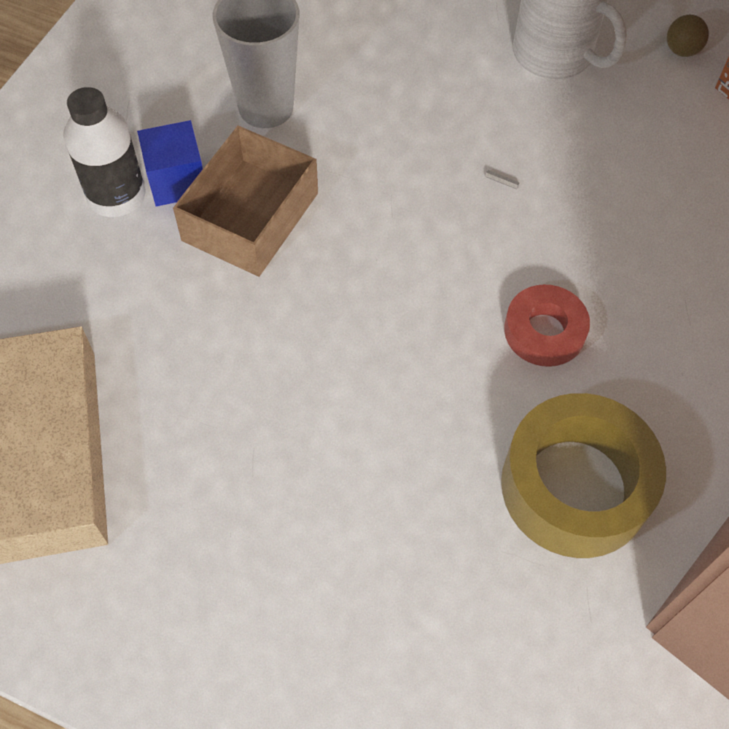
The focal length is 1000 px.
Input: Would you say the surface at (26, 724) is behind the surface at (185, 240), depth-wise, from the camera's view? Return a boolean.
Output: True
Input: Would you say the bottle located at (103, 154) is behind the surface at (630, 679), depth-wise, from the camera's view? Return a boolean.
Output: True
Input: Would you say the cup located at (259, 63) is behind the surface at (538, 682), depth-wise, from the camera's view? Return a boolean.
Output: True
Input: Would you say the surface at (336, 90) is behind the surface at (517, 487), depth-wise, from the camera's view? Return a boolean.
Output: True
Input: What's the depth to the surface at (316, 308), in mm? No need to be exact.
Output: Approx. 849 millimeters
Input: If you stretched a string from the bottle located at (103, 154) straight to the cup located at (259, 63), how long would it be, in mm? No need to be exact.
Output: Approx. 157 millimeters
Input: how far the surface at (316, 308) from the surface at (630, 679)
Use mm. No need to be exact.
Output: Approx. 383 millimeters
